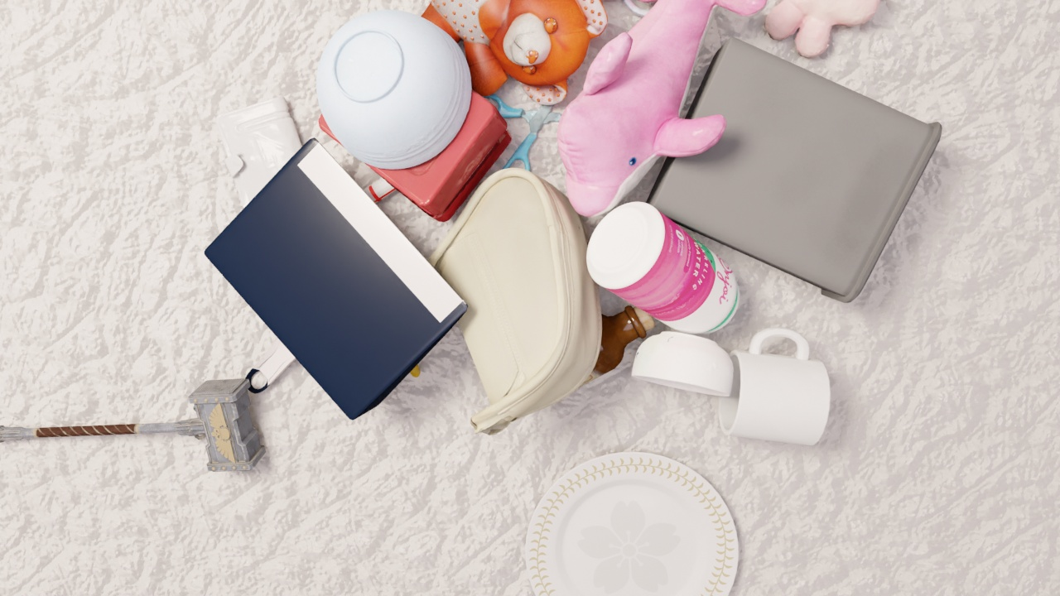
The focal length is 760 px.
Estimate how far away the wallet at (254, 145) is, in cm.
82.0
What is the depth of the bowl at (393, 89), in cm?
70.1
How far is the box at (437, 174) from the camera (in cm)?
77.7
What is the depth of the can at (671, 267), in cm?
75.6
